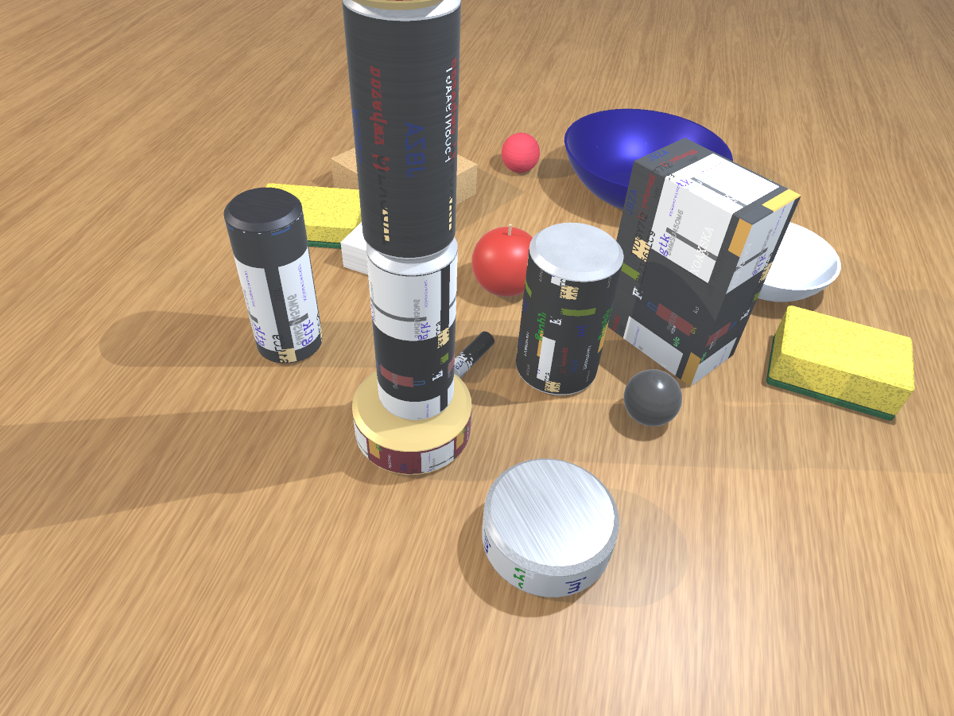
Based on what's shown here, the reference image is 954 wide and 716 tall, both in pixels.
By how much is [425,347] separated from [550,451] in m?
0.140

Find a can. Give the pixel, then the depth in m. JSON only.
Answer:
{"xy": [414, 331], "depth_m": 0.418}

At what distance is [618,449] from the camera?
51.6cm

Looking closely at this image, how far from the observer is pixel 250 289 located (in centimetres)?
50.8

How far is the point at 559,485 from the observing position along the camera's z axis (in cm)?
44.8

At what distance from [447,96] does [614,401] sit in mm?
297

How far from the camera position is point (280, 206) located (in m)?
0.483

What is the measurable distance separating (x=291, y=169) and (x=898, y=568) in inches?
26.40

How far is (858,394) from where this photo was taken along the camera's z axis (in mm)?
540

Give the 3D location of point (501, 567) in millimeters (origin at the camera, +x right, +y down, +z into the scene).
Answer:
(15, 129, 429)

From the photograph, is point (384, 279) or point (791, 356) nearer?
point (384, 279)

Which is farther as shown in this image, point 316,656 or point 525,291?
point 525,291

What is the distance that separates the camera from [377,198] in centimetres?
36.1

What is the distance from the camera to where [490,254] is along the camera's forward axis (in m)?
0.595

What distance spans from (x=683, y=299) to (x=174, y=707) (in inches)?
16.65

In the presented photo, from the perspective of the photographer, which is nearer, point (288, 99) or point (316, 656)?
point (316, 656)

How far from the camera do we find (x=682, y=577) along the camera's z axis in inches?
17.52

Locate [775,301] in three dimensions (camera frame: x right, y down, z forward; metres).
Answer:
(0.268, -0.051, 0.626)

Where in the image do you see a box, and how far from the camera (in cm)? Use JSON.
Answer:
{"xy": [695, 255], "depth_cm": 50.0}
